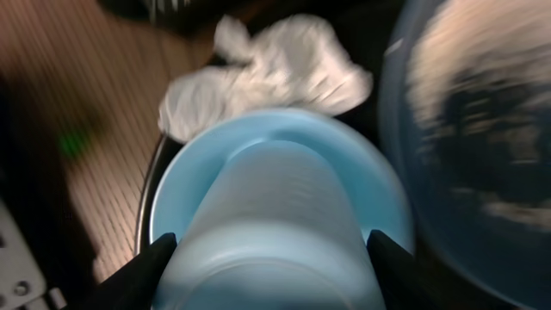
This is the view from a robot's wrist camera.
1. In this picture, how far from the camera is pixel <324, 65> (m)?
0.138 metres.
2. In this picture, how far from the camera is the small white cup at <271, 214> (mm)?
78 millimetres.
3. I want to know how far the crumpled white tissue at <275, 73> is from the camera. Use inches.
5.3 inches.
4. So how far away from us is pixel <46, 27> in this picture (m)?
0.184 metres.
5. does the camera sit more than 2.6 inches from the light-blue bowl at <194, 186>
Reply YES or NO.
YES.
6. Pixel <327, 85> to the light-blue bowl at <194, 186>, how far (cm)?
8.3 centimetres.
